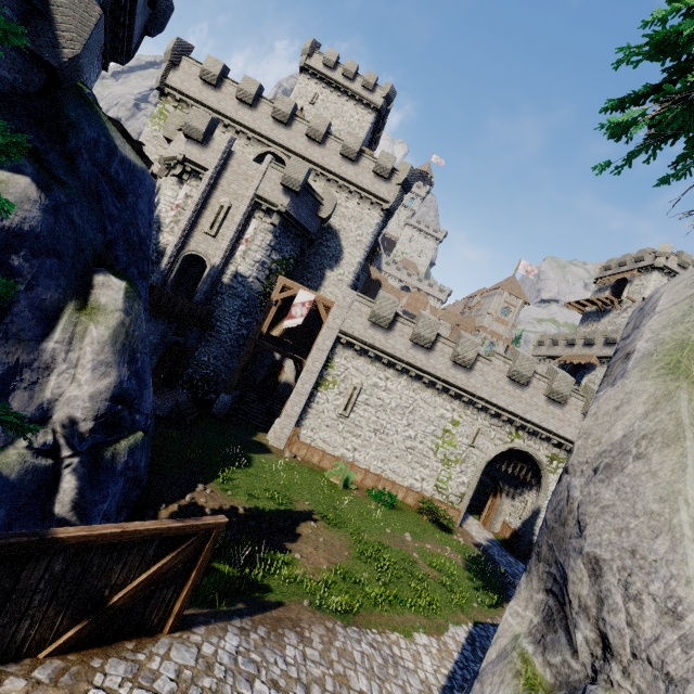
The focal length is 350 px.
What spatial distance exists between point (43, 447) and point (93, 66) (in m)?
13.9

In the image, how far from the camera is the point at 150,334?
51.5ft

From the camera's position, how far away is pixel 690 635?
1139 millimetres

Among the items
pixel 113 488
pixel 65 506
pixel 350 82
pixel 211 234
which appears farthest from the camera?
pixel 350 82

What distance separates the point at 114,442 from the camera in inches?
349

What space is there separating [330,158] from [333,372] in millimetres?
17874

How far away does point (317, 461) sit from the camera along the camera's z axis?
21.9m

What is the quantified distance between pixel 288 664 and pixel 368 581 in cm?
609

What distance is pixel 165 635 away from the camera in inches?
216

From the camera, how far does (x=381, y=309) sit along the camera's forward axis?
21625 mm

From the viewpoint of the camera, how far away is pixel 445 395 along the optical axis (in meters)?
23.1

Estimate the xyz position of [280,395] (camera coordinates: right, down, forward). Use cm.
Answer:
(-531, 384, 2761)

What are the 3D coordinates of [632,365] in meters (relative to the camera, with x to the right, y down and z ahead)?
(1.84, 0.12, 2.23)

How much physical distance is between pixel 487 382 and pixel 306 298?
1310 cm

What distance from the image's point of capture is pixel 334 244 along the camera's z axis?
2844cm

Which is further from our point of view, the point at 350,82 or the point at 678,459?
the point at 350,82

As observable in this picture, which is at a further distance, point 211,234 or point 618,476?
point 211,234

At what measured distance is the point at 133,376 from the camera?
370 inches

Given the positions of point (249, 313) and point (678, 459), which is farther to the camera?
point (249, 313)

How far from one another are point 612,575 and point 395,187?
30.9 metres

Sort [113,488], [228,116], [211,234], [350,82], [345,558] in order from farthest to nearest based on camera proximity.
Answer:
1. [350,82]
2. [228,116]
3. [211,234]
4. [345,558]
5. [113,488]

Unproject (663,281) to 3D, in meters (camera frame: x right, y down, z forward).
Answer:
(41.82, -8.68, 45.91)

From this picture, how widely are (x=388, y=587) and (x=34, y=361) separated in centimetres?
1246
